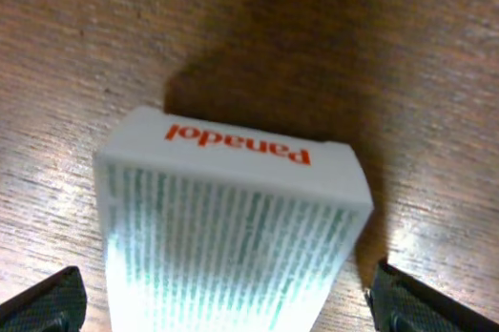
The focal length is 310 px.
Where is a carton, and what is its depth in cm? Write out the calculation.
Location: (230, 229)
Opposite edges: (100, 225), (363, 225)
Apparent size = 363 - 100 = 263 px
Physical size ≈ 5.5 cm
Distance from the camera = focal length · physical size / apparent size = 310 · 5.5 / 263 = 6.5 cm
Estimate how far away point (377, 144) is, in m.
0.07
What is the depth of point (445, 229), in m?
0.08
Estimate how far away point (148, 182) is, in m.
0.06
